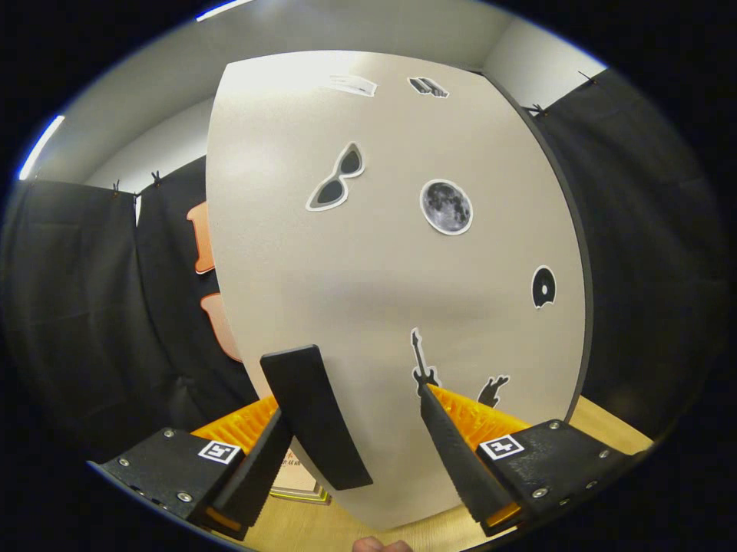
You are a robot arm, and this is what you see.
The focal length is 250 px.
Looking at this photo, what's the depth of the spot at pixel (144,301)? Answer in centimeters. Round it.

72 centimeters

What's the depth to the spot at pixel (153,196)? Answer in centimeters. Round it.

79 centimeters

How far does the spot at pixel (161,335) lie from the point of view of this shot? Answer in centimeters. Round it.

72 centimeters

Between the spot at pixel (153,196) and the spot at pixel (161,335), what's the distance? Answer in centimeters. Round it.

73 centimeters

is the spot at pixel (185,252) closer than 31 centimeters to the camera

nope

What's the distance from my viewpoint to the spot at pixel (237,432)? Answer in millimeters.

81 millimeters

